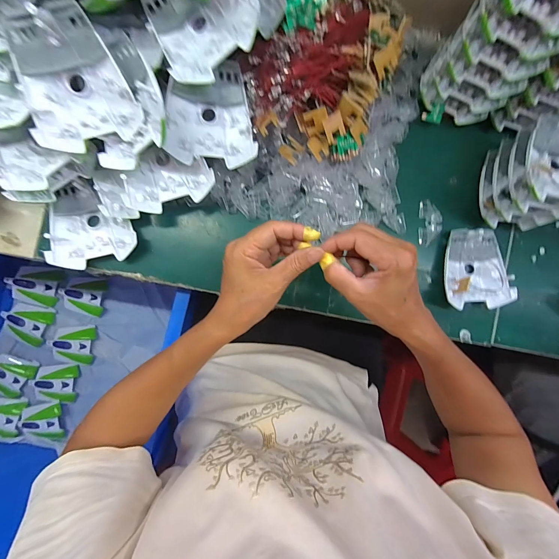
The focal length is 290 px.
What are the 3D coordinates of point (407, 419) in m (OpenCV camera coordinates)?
(0.419, 0.457, 0.957)

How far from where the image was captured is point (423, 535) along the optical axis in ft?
0.736

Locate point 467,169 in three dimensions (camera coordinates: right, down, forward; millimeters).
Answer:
(274, -161, 428)

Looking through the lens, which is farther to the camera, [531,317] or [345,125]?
[531,317]

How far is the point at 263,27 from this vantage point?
1.061 feet

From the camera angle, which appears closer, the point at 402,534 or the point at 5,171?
the point at 402,534

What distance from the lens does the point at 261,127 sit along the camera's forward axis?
341mm

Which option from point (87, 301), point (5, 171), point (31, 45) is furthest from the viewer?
point (87, 301)

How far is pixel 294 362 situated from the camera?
1.579 feet

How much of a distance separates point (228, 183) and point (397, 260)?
0.774 feet

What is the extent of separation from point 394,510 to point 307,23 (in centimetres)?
48.3

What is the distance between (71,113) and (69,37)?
0.062 m

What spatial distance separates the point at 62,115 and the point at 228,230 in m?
0.205

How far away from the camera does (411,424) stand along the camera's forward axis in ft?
3.109

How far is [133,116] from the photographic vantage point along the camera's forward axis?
0.299m

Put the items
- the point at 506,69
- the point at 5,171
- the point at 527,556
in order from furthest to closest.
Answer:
the point at 506,69, the point at 5,171, the point at 527,556

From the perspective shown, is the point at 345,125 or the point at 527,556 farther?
the point at 345,125

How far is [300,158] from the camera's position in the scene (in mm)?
371

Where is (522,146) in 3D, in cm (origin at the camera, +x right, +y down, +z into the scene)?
(30.3, -16.5, 36.5)

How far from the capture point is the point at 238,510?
226mm

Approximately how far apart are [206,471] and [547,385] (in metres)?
0.696

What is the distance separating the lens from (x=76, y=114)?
0.291 metres

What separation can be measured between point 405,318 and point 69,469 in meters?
0.341
